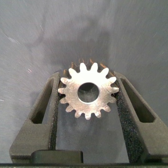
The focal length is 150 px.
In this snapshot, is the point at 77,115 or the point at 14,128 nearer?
the point at 77,115

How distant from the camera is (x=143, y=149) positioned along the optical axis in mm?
68

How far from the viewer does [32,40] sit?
13.0cm

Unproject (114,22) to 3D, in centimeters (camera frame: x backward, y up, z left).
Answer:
(-12.9, 5.2, -2.5)

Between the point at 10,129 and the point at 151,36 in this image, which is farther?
the point at 10,129

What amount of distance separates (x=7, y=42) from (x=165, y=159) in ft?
0.457

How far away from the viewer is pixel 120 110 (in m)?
0.099

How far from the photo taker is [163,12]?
0.128m

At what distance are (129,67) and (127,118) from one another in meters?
0.064

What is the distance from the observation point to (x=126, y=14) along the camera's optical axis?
0.419ft

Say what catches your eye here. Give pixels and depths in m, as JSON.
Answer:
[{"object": "silvery gear", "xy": [88, 91], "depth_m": 0.118}]

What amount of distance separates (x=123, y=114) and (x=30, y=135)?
0.056 m

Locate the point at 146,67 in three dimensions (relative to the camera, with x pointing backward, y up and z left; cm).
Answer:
(-14.0, 1.5, -5.5)

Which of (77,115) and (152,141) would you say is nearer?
(152,141)

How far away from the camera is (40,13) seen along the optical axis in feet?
0.410

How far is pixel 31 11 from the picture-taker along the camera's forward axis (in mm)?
124

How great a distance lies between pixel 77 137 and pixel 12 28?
0.402ft

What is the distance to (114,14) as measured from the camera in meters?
0.127
